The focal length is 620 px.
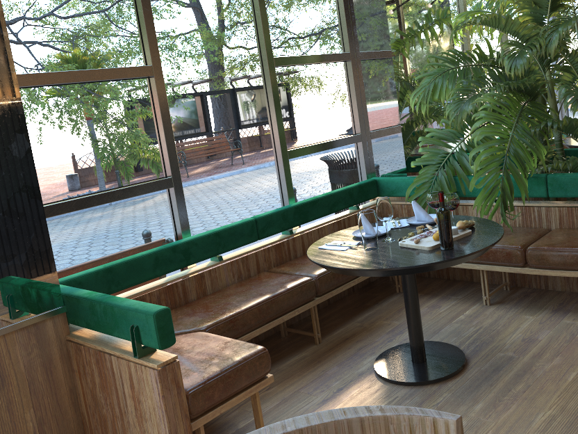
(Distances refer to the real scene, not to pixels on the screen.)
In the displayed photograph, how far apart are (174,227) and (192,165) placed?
0.42m

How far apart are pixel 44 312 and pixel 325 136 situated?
268 cm

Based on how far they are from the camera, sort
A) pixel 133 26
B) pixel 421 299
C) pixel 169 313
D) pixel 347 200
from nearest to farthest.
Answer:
pixel 169 313 < pixel 133 26 < pixel 421 299 < pixel 347 200

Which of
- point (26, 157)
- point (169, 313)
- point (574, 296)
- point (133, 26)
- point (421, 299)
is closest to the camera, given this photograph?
point (169, 313)

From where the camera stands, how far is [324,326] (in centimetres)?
441

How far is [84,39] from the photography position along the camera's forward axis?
359 cm

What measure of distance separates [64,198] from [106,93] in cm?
66

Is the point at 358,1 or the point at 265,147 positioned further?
the point at 358,1

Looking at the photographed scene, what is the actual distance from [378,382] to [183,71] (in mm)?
2295

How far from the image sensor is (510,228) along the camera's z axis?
416 cm

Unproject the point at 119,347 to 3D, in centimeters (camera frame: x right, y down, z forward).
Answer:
(-74, 57, 285)

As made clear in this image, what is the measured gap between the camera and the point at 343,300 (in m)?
4.88

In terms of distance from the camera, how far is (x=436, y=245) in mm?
3131

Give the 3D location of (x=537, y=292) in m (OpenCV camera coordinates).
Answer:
(1.78, 0.54, 4.33)

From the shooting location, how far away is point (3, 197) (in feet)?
9.53

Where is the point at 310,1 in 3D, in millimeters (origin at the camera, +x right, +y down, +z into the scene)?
(170, -1730, 4867)

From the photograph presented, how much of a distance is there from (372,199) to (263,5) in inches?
71.1

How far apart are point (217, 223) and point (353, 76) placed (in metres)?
1.83

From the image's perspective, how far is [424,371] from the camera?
3.43 metres

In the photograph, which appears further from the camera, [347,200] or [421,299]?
[347,200]

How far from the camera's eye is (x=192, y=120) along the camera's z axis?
13.5 ft

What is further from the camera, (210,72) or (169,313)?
(210,72)

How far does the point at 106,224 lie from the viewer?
147 inches
